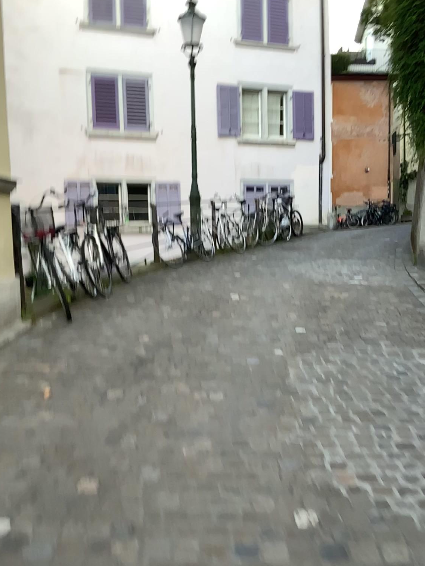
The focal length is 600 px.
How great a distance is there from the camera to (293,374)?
3827 mm

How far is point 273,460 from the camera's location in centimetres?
272

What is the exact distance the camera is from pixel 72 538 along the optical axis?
2.15 metres

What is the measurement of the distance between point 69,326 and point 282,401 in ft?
7.06

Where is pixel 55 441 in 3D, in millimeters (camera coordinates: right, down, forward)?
(-750, 756, 2895)

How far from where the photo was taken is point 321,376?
12.4ft

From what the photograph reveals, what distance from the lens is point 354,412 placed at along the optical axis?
3220 mm

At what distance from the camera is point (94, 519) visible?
227 centimetres

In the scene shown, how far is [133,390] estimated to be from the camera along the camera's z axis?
11.6 ft

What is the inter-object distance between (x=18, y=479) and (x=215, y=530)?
893mm

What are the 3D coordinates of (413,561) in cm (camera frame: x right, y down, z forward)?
(69, 95, 202)

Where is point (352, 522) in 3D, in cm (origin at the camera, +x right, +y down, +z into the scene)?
(53, 90, 225)

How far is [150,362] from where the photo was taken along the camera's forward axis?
4018 millimetres

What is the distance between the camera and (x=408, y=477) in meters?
2.56
